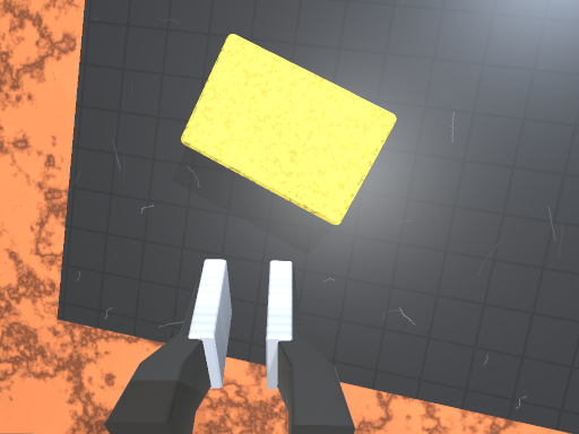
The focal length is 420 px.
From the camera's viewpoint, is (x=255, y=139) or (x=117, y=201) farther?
(x=117, y=201)

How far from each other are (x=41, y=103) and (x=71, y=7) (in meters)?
0.063

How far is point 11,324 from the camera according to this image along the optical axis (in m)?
0.292

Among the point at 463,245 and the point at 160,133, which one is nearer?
the point at 463,245

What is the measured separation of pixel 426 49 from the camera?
0.758 feet

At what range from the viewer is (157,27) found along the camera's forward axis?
0.254 m

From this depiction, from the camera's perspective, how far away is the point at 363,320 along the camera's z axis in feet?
0.823

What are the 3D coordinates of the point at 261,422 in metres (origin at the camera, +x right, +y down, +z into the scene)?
(-0.018, 0.131, 0.269)

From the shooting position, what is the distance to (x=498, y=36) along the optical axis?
8.85 inches

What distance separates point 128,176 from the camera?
26.6cm

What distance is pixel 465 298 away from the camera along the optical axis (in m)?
0.240

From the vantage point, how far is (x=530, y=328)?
23.6 cm

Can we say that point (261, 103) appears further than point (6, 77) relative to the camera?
No

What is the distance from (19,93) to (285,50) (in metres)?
0.176

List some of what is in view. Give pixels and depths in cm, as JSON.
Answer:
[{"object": "sponge", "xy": [287, 129], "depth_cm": 21.2}]

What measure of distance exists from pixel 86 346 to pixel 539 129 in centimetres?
30.8

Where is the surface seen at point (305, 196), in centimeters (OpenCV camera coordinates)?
(0.8, -1.1, 21.3)

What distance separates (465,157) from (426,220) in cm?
4.0
